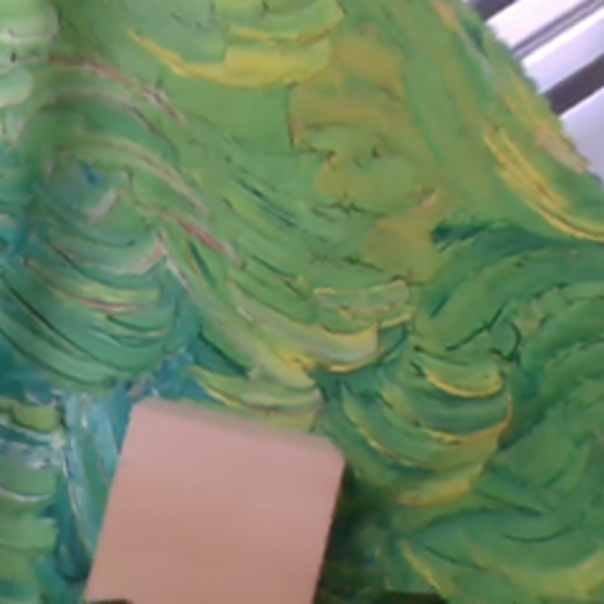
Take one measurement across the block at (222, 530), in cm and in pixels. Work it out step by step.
Real span ≈ 6.1 cm
Edge pixels: (107, 502), (323, 556)
Span in the image = √((323 - 107)² + (556 - 502)²) = 223 px
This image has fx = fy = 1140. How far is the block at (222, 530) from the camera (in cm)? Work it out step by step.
Depth = focal length × real span / span in the image = 1140 × 6.1 / 223 = 31.2 cm
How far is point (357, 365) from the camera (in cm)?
37.5
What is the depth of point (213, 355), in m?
0.373
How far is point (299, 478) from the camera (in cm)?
31.4
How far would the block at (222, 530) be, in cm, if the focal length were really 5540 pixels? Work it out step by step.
Depth = focal length × real span / span in the image = 5540 × 6.1 / 223 = 151.5 cm
